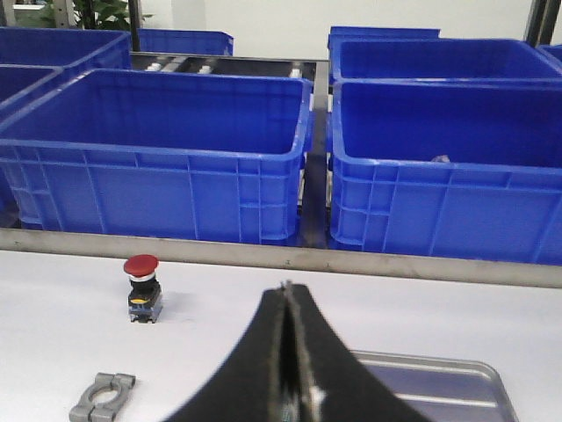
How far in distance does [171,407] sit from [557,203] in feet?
1.636

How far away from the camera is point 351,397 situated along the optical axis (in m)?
0.066

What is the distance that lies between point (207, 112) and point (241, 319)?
1.483ft

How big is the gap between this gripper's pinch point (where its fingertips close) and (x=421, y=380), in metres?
0.390

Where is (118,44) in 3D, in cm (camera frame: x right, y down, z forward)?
(-37.5, -36.7, 102.3)

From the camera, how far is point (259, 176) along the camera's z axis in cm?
55.6

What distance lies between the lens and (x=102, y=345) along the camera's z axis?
0.484m

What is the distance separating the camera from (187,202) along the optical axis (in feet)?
1.958

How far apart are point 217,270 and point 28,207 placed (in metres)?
0.290

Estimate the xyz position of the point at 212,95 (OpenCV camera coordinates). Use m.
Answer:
(-0.123, -0.199, 0.819)

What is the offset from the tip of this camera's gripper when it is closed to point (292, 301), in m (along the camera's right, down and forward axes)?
(0.001, -0.008, -0.014)

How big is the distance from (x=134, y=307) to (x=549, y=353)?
18.62 inches

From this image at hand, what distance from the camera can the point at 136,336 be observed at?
0.499 m

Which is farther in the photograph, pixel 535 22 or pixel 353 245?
pixel 535 22

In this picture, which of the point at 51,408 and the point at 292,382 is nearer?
the point at 292,382

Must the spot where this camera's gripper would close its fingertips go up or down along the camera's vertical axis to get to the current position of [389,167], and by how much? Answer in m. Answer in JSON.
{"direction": "up", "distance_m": 0.073}

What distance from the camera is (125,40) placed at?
1.060 meters

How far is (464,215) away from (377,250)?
0.400 ft

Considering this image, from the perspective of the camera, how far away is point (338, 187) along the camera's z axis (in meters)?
0.575

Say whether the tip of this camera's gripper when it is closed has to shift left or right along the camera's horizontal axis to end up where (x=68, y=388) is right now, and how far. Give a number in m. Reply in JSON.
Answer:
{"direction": "left", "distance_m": 0.211}

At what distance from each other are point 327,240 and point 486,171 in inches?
8.92

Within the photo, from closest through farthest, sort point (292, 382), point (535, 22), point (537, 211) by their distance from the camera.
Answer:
point (292, 382)
point (537, 211)
point (535, 22)

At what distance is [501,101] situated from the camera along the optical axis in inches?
30.22

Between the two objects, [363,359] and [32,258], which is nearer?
[363,359]

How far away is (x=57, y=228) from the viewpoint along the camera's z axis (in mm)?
648

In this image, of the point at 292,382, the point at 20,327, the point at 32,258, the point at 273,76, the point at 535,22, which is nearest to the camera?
the point at 292,382

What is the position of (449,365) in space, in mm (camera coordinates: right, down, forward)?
(180, 172, 458)
